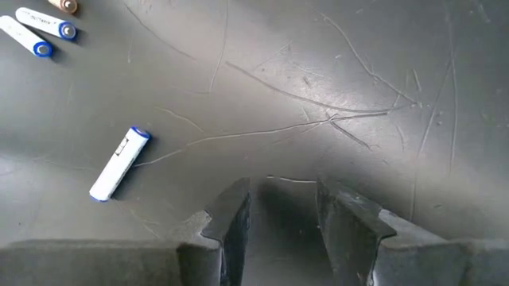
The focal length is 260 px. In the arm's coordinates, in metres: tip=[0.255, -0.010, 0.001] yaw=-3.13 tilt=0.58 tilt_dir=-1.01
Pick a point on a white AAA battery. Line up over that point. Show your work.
White AAA battery: at (57, 27)
Where the gripper would land: (286, 188)
Offset right in the picture ≈ -0.135 m
Offset up in the picture ≈ 0.094 m
Picture right, in the arm's axes = (cos(yaw), sin(yaw)) = (cos(-3.13), sin(-3.13)) = (-1.000, -0.012)
Picture up, in the arm's axes = (-sin(yaw), cos(yaw)) = (0.012, -1.000)
Move = offset right × picture right + offset up × picture up = -0.135 × (-1.000, -0.012) + 0.094 × (0.012, -1.000) = (0.136, -0.092) m
New position = tip + move = (0.255, -0.010) + (0.136, -0.092) = (0.391, -0.102) m
Length of the move = √(0.136² + (-0.092)²) = 0.164 m
Lined up to begin with (within 0.02 m)? 0.164 ≥ 0.02, so no
